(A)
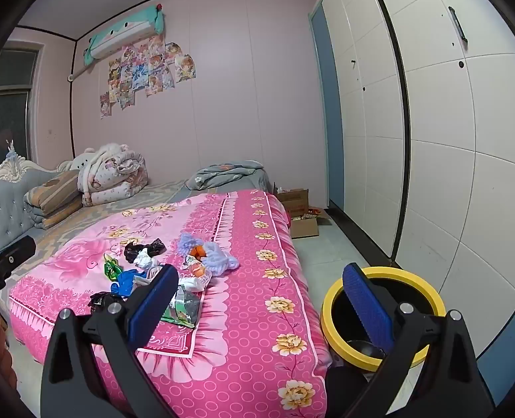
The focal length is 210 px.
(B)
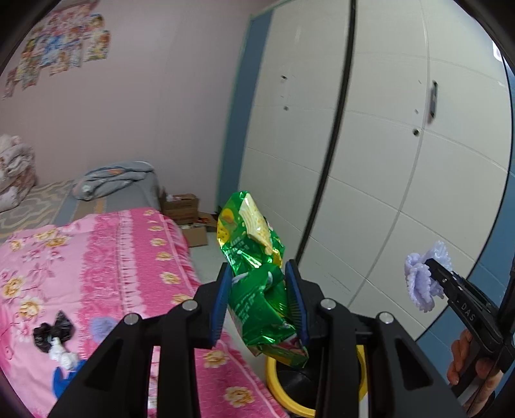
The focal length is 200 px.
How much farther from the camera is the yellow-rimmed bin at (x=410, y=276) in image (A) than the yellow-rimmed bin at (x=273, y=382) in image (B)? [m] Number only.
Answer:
0.06
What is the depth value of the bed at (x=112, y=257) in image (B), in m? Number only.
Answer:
0.46
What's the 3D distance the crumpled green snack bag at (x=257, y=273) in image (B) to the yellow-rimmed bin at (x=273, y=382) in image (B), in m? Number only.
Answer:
0.37
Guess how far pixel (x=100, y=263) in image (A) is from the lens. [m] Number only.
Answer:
0.47
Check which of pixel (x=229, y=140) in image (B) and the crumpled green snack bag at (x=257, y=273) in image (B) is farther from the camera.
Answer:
pixel (x=229, y=140) in image (B)
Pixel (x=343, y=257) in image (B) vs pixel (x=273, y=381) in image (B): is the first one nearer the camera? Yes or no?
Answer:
No
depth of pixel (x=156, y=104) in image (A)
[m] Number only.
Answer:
1.66
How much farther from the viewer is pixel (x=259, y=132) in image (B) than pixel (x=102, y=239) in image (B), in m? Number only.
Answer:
0.72
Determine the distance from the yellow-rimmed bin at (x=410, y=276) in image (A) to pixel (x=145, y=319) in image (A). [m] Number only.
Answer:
0.51
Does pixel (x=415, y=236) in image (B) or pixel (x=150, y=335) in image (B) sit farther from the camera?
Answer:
pixel (x=415, y=236) in image (B)
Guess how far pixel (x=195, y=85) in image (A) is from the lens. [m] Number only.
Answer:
1.61
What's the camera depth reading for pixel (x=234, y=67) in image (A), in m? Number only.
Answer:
1.55
